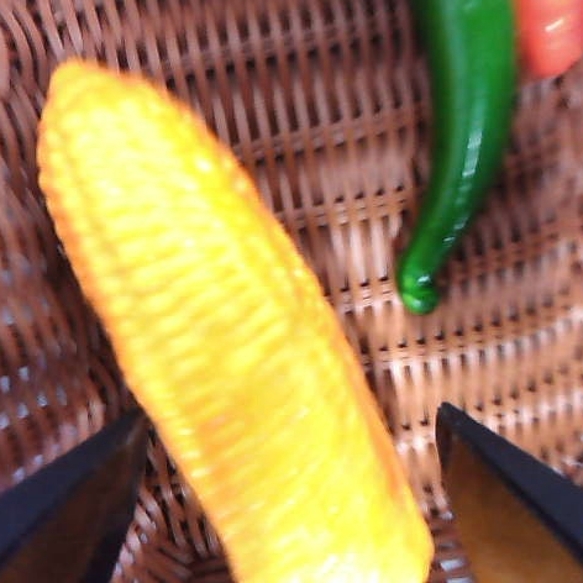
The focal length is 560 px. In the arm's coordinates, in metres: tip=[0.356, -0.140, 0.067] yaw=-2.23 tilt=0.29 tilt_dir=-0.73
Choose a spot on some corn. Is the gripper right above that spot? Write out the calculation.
Corn: pixel (236, 362)
Going straight down, the gripper lands at: (297, 422)
Gap right in the picture ≈ -0.012 m
Gap up in the picture ≈ 0.016 m
Picture right, in the arm's axes = (cos(yaw), sin(yaw)) = (cos(-2.23), sin(-2.23)) = (-0.612, -0.790)
Picture up, in the arm's axes = (-sin(yaw), cos(yaw)) = (0.790, -0.612)
Move = gap right × picture right + gap up × picture up = -0.012 × (-0.612, -0.790) + 0.016 × (0.790, -0.612) = (0.020, 0.000) m
Goal = tip + move = (0.356, -0.140) + (0.020, 0.000) = (0.376, -0.140) m
Length of the move = √(0.020² + 0.000²) = 0.02000 m
Lined up (within 0.02 m)? 0.02000 ≥ 0.02, so no
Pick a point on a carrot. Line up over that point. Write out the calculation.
Carrot: pixel (550, 27)
Going straight down, the gripper lands at: (297, 422)
Gap right in the picture ≈ 0.060 m
Gap up in the picture ≈ 0.089 m
Picture right, in the arm's axes = (cos(yaw), sin(yaw)) = (cos(-2.23), sin(-2.23)) = (-0.612, -0.790)
Picture up, in the arm's axes = (-sin(yaw), cos(yaw)) = (0.790, -0.612)
Move = gap right × picture right + gap up × picture up = 0.060 × (-0.612, -0.790) + 0.089 × (0.790, -0.612) = (0.034, -0.102) m
Goal = tip + move = (0.356, -0.140) + (0.034, -0.102) = (0.390, -0.242) m
Length of the move = √(0.034² + (-0.102)²) = 0.108 m
Lined up to begin with (within 0.02 m)? 0.108 ≥ 0.02, so no
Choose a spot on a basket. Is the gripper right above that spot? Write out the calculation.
Basket: pixel (261, 114)
Going straight down, the gripper lands at: (297, 422)
Gap right in the picture ≈ -0.009 m
Gap up in the picture ≈ 0.073 m
Picture right, in the arm's axes = (cos(yaw), sin(yaw)) = (cos(-2.23), sin(-2.23)) = (-0.612, -0.790)
Picture up, in the arm's axes = (-sin(yaw), cos(yaw)) = (0.790, -0.612)
Move = gap right × picture right + gap up × picture up = -0.009 × (-0.612, -0.790) + 0.073 × (0.790, -0.612) = (0.063, -0.038) m
Goal = tip + move = (0.356, -0.140) + (0.063, -0.038) = (0.419, -0.178) m
Length of the move = √(0.063² + (-0.038)²) = 0.074 m
Lined up (within 0.02 m)? 0.074 ≥ 0.02, so no
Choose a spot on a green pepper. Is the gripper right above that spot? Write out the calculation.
Green pepper: pixel (457, 152)
Going straight down, the gripper lands at: (297, 422)
Gap right in the picture ≈ 0.038 m
Gap up in the picture ≈ 0.060 m
Picture right, in the arm's axes = (cos(yaw), sin(yaw)) = (cos(-2.23), sin(-2.23)) = (-0.612, -0.790)
Picture up, in the arm's axes = (-sin(yaw), cos(yaw)) = (0.790, -0.612)
Move = gap right × picture right + gap up × picture up = 0.038 × (-0.612, -0.790) + 0.060 × (0.790, -0.612) = (0.024, -0.067) m
Goal = tip + move = (0.356, -0.140) + (0.024, -0.067) = (0.380, -0.207) m
Length of the move = √(0.024² + (-0.067)²) = 0.071 m
Lined up (within 0.02 m)? 0.071 ≥ 0.02, so no
